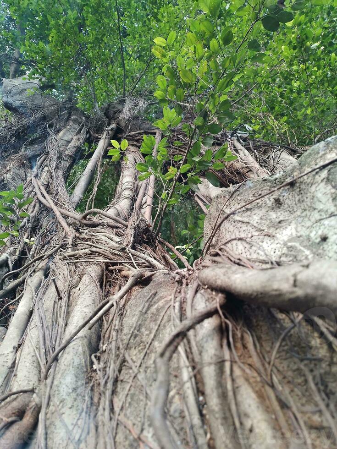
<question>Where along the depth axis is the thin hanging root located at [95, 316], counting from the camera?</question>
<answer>approximately 101.2 cm</answer>
